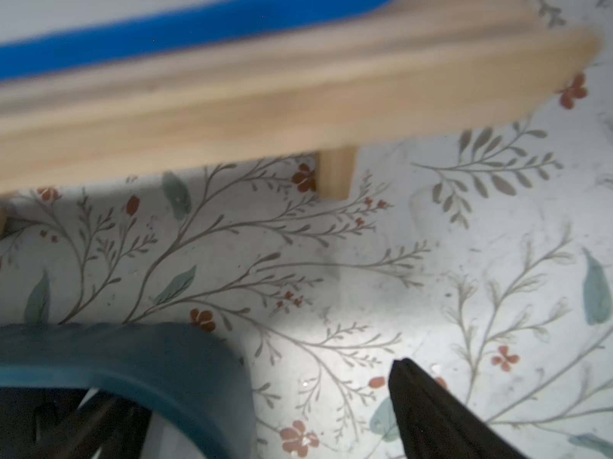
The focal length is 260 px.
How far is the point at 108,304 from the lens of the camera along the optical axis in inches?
5.02

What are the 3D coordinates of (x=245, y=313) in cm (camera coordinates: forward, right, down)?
(13.2, -3.3, 4.1)

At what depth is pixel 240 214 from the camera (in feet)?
0.427

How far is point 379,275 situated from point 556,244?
0.085 m

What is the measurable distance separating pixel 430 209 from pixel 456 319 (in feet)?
0.174

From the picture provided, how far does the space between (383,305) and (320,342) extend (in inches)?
1.44

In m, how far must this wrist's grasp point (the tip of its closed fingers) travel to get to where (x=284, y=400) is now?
0.053

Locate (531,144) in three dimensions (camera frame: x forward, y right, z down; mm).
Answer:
(138, 107, -39)

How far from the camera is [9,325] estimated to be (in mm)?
122

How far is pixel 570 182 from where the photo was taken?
0.140 m

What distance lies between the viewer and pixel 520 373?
0.142 meters

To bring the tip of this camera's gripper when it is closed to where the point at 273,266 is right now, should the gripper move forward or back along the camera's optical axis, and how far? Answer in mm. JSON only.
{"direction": "forward", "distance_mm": 37}

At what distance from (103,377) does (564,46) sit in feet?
0.384

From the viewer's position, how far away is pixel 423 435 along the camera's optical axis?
86 millimetres

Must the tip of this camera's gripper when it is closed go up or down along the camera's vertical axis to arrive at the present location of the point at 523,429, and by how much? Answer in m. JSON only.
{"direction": "down", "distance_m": 0.043}

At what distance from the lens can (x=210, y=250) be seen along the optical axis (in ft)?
0.426

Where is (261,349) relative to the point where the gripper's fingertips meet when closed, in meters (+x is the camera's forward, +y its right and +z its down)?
(0.038, -0.013, 0.010)

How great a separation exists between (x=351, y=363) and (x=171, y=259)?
0.107 m

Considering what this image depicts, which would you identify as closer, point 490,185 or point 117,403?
point 117,403

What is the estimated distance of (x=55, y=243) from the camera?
12.4 cm

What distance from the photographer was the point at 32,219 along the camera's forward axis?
12.3cm

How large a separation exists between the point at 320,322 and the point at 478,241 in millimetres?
86

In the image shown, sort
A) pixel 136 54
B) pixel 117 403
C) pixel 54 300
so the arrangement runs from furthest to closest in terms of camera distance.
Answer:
pixel 54 300, pixel 117 403, pixel 136 54

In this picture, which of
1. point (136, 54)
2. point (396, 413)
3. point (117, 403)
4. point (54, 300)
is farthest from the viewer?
point (54, 300)

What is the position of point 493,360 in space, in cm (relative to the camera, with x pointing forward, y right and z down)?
(14.1, 9.1, 6.0)

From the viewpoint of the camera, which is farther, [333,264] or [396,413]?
[333,264]
